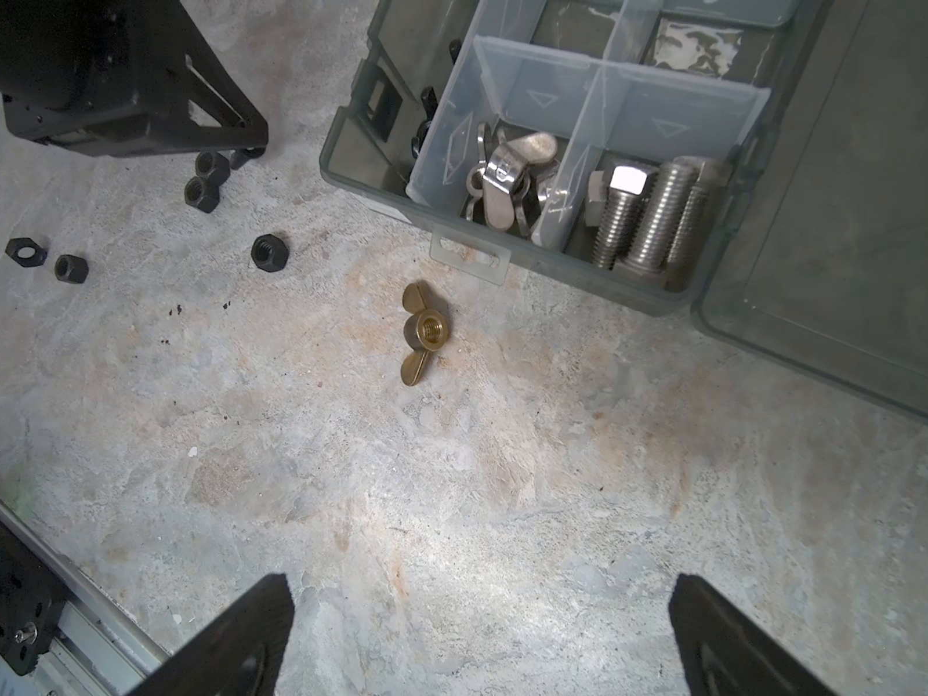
Input: Left or right: which way does the brass wing nut at (426, 327) travel to reach the lid at (882, 276) in this shot?
Output: right
Input: Does moving the gripper forward 40 centimetres result in the fingertips stopping short of the brass wing nut at (426, 327)? Answer yes or no.
Output: no
Input: Based on this camera view, which vertical direction (down or up) increases the gripper's clearance from the lid at (882, 276)?
Output: down
Input: Is 20 centimetres of forward travel enough to carry the fingertips beyond the point where they line up with the lid at (882, 276)? Answer yes or no.
Output: yes
